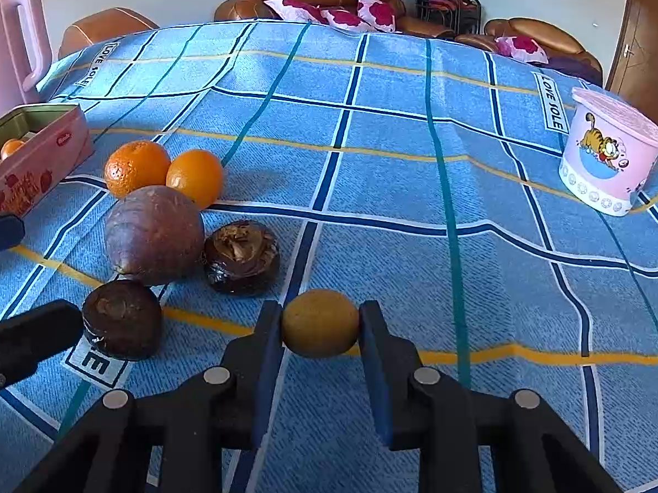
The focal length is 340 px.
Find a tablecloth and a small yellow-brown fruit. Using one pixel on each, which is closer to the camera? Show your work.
Tablecloth: at (479, 185), depth ≈ 21.6 cm
Small yellow-brown fruit: at (320, 323), depth ≈ 10.6 cm
Depths: 10.6 < 21.6
Answer: small yellow-brown fruit
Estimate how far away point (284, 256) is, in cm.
17.3
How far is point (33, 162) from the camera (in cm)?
19.2
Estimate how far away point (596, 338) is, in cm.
12.4
